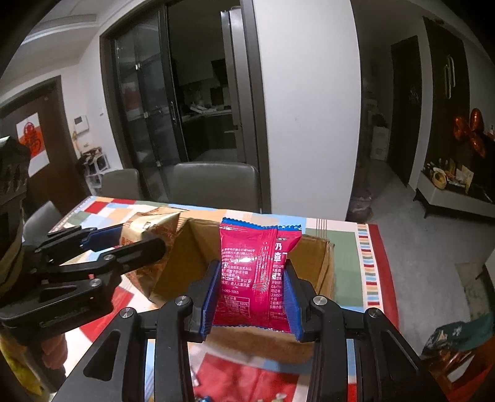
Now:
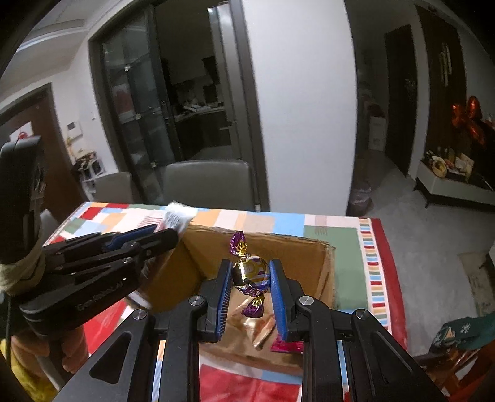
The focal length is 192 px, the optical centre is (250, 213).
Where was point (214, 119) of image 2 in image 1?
[219, 122]
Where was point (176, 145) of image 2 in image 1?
[181, 145]
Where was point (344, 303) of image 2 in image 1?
[340, 300]
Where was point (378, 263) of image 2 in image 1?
[374, 266]
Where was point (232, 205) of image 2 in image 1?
[238, 206]
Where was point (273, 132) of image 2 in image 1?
[279, 138]
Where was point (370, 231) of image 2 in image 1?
[367, 236]
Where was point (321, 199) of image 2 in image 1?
[322, 205]
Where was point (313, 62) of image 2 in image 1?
[320, 71]
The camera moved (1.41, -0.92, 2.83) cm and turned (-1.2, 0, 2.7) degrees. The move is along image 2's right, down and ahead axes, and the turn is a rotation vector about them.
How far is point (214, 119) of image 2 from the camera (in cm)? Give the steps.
Same point in image 1: (219, 122)
Lens distortion: too large to triangulate
Depth by eye ≈ 303.1 cm
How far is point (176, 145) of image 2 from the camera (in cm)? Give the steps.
Same point in image 1: (181, 145)
Lens distortion: too large to triangulate
Depth by eye ≈ 145.3 cm
